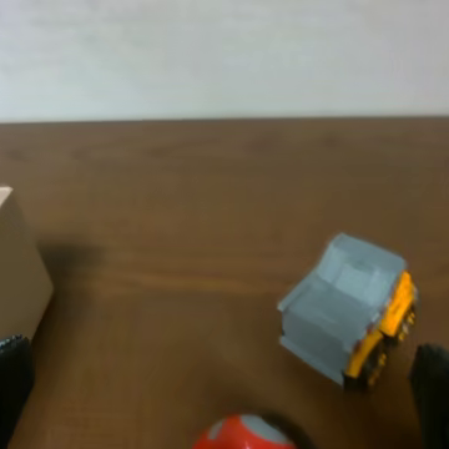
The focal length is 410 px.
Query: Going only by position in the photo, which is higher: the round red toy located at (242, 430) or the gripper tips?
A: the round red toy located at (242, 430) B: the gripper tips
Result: B: the gripper tips
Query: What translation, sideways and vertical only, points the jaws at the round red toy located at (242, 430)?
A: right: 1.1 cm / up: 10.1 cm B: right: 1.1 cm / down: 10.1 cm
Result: B: right: 1.1 cm / down: 10.1 cm
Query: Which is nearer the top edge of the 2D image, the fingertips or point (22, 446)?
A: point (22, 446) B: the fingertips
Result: B: the fingertips
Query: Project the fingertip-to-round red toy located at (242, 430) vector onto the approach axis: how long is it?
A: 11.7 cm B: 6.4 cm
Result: B: 6.4 cm
